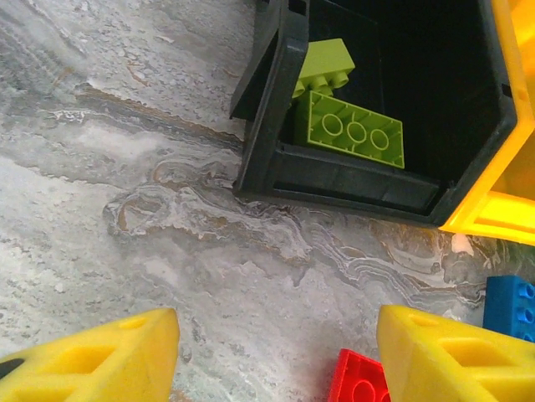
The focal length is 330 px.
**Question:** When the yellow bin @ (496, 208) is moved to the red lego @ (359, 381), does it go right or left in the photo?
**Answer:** Left.

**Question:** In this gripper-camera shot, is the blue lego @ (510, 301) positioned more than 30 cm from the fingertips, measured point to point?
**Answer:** No.

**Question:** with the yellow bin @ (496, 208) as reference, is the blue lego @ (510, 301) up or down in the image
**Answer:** Down.

